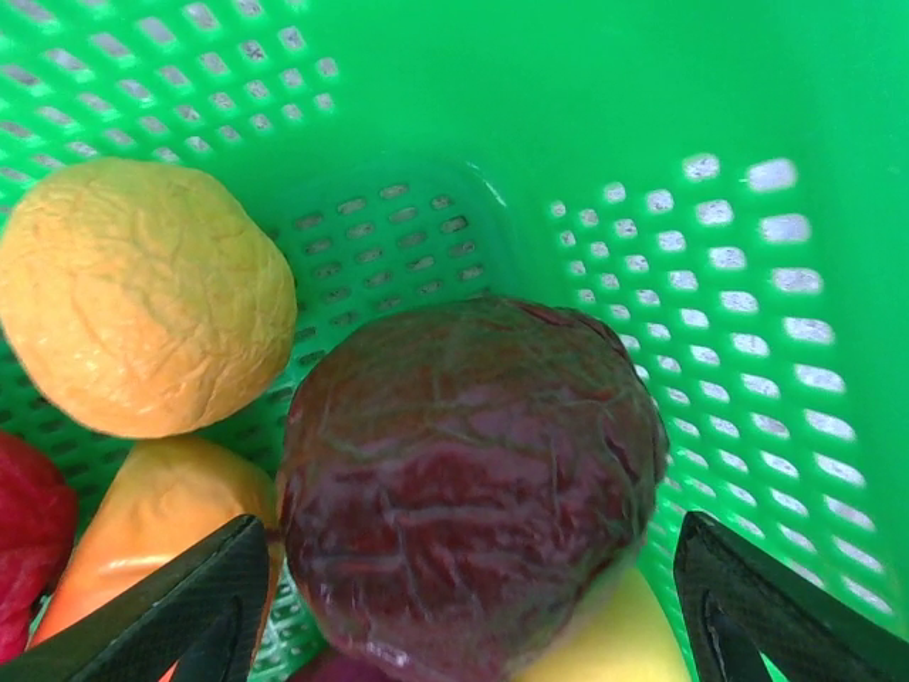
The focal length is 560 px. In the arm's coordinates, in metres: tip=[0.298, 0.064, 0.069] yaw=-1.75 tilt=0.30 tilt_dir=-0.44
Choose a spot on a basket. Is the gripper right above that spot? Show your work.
Basket: pixel (639, 142)
Going straight down, the gripper lands at: (471, 544)
Offset right in the picture ≈ 0.029 m
Offset up in the picture ≈ 0.066 m
Picture right, in the arm's axes = (cos(yaw), sin(yaw)) = (cos(-1.75), sin(-1.75)) = (-0.178, -0.984)
Picture up, in the arm's axes = (-sin(yaw), cos(yaw)) = (0.984, -0.178)
Move = offset right · picture right + offset up · picture up = 0.029 · (-0.178, -0.984) + 0.066 · (0.984, -0.178) = (0.060, -0.040) m
Target = tip + move = (0.298, 0.064) + (0.060, -0.040) = (0.358, 0.024) m
Distance to move = √(0.060² + (-0.040)²) = 0.072 m
Lined up (within 0.02 m)? 0.072 ≥ 0.02, so no
